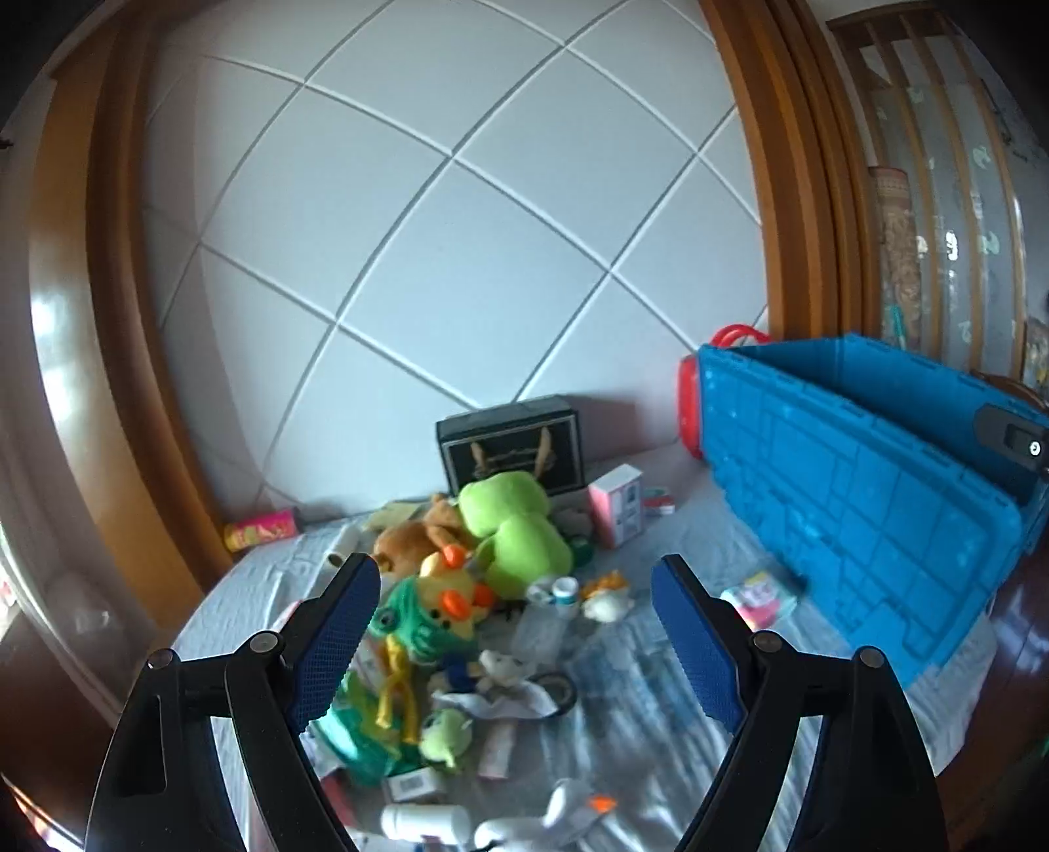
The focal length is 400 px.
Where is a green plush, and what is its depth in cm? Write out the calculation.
Location: (504, 510)
Edges: (476, 549), (547, 518)
Span in the image = √((547 − 476)² + (549 − 518)²) = 77 px
True span ≈ 11.9 cm
Distance = focal length × true span ÷ span in the image = 400 × 11.9 ÷ 77 = 61.8 cm
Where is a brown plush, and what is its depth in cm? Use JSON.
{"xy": [398, 551], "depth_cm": 60.5}
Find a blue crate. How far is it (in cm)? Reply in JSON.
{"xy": [846, 451], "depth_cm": 30.8}
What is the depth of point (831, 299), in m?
0.776
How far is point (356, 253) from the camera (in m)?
0.711
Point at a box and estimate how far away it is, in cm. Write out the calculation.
Location: (490, 442)
Edges: (444, 466), (579, 440)
Span in the image = √((579 − 444)² + (466 − 440)²) = 137 px
True span ≈ 27.5 cm
Distance = focal length × true span ÷ span in the image = 400 × 27.5 ÷ 137 = 80.3 cm
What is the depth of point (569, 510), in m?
0.670
